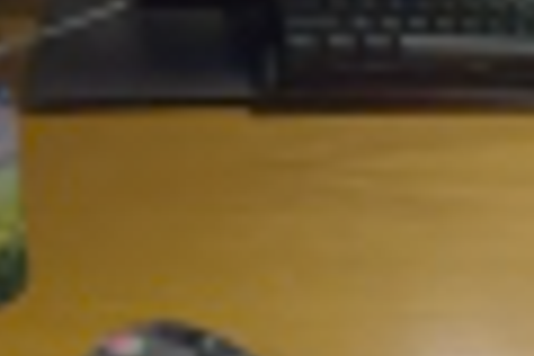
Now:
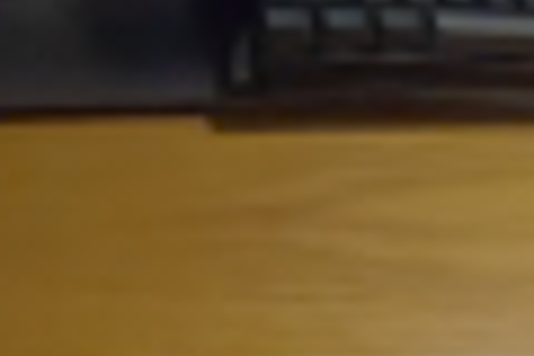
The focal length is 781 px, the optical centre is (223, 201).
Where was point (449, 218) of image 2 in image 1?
[412, 168]
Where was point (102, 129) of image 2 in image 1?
[176, 116]
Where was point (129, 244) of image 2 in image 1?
[205, 184]
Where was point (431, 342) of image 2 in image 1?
[402, 238]
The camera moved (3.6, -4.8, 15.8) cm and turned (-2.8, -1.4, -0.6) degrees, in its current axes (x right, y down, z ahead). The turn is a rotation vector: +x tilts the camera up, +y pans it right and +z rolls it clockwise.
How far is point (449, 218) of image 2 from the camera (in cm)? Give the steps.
In image 1: (412, 168)
Lens distortion: too large to triangulate
Depth ~ 30.5 cm
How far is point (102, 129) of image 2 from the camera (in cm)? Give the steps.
In image 1: (176, 116)
Lens distortion: small
With the camera's turn undone = (176, 116) rotated by (2.8, 1.4, 0.6) degrees = (196, 77)
Shift in x = 196 - 102 = 94 px
Pixels from centre = 196 - 223 = -27 px
Depth = (focal length * move right - pixels from centre * move ahead) / shift = (781 * 3.6 - (-27) * 15.8) / 94 = (2811.6 - (-426.6)) / 94 = 3238.2 / 94 = 34.4 cm
